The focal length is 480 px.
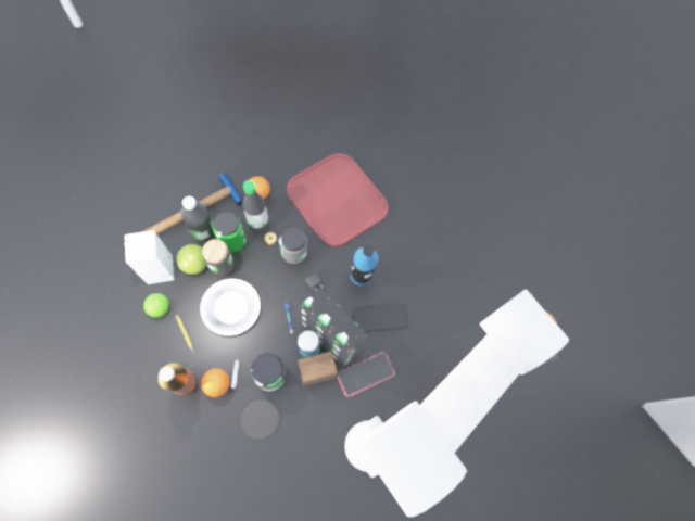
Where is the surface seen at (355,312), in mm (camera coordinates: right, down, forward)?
(23, 146, 1364)

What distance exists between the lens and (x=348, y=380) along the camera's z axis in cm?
129.3

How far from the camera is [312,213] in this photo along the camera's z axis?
1.47 meters

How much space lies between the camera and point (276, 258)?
4.639 ft

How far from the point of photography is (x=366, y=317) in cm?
136.0

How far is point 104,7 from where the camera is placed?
171.4cm

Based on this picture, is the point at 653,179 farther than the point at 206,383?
Yes

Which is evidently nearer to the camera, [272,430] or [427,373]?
[272,430]

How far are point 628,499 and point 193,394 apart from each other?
115.7cm

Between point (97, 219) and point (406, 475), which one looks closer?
point (406, 475)

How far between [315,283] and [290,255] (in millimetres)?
108

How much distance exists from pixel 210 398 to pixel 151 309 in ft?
0.93

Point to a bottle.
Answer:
(364, 265)

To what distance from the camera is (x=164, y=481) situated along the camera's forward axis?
1183 millimetres

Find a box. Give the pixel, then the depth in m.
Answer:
(149,257), 1.207 m

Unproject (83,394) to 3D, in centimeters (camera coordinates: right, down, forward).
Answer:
(-68.2, 34.6, 124.3)

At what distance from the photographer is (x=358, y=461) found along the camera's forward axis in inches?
47.14

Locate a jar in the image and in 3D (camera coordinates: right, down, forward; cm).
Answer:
[229,230], at (-31.8, -8.1, 129.9)

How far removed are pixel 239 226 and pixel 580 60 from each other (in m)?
1.40

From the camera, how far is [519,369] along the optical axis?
706 mm
